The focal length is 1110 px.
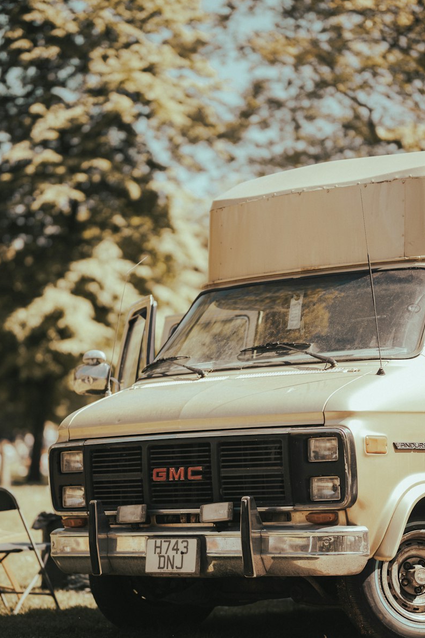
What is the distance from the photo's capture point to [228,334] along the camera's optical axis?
7.60 m

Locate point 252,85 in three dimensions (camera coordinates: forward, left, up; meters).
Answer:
(21.58, -0.77, 4.52)

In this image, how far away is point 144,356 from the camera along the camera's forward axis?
27.4 ft

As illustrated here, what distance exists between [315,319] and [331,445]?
1.33 metres

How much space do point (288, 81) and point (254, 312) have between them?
13.8 meters

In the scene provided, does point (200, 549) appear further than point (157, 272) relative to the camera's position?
No

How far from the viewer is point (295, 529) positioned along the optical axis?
6.09 m

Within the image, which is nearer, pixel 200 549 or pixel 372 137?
pixel 200 549

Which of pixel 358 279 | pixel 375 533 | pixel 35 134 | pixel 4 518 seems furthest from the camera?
pixel 35 134

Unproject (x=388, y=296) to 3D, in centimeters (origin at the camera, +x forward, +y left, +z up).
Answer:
(704, -111, 14)

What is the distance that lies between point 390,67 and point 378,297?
11753mm

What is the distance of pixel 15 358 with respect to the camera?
22.5 metres

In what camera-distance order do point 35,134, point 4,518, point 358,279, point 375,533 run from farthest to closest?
point 35,134 > point 4,518 > point 358,279 > point 375,533

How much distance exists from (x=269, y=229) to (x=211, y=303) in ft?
2.28

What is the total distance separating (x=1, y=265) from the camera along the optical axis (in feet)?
76.1

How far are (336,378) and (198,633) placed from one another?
225 centimetres

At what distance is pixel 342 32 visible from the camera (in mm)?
18648

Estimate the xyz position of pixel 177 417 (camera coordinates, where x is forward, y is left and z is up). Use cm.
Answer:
(655, 21, -59)

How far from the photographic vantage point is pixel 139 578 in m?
7.52

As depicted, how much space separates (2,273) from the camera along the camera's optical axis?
76.1ft

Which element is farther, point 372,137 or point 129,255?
point 129,255

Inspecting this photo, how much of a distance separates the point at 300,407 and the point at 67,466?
1.84 m

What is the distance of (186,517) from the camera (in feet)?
21.5
